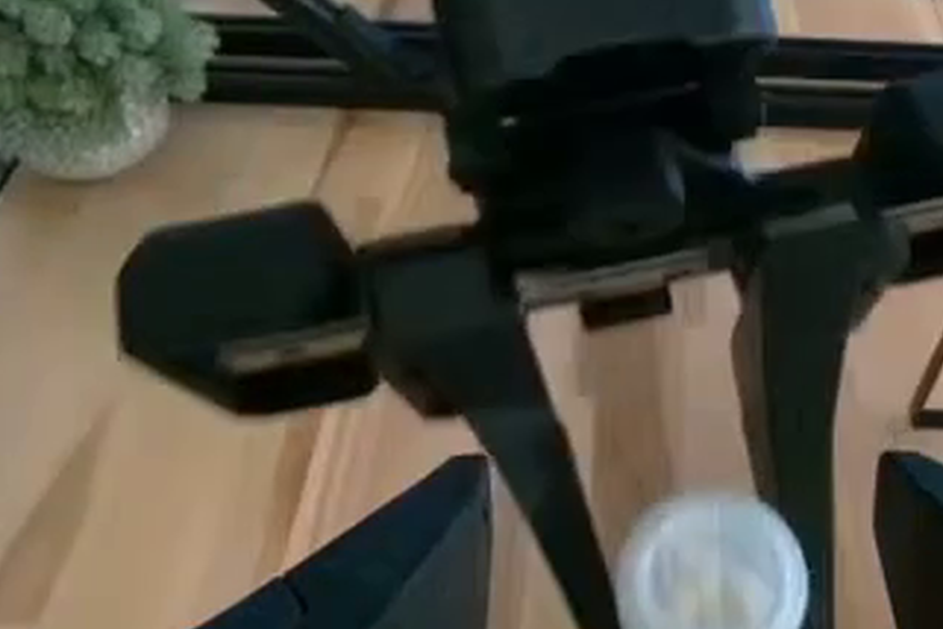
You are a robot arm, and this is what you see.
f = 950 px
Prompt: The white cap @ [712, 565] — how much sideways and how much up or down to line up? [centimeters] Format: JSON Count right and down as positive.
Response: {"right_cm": 0.6, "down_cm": 3.9}

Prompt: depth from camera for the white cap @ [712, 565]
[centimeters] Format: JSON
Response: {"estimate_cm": 16.1}

